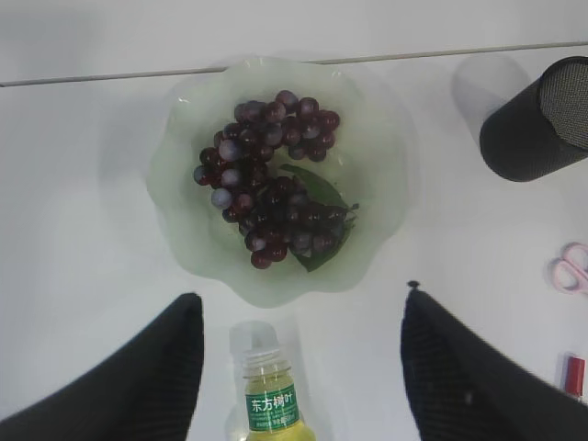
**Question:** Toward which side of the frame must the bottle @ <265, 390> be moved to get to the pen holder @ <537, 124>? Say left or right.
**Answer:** Right

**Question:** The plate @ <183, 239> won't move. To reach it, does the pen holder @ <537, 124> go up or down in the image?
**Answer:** Down

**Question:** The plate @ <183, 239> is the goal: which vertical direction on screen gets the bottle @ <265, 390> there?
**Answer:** Up

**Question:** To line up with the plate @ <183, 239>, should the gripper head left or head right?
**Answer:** Left

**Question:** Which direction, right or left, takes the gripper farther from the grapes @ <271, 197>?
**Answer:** Right

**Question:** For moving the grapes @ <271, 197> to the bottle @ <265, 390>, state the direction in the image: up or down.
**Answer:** Down

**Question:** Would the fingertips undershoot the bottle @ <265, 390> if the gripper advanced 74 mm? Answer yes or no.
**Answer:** Yes

